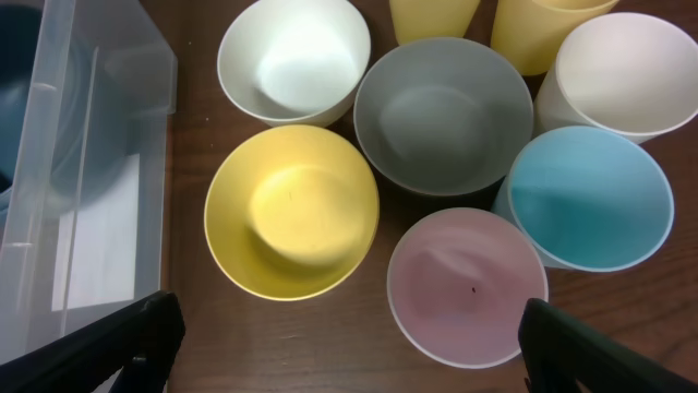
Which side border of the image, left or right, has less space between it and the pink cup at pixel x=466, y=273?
Right.
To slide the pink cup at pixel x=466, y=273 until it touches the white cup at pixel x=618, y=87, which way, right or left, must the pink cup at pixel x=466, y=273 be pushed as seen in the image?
Right.
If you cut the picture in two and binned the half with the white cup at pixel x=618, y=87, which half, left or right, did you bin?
Right.
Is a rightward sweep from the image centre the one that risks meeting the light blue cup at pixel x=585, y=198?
Yes.
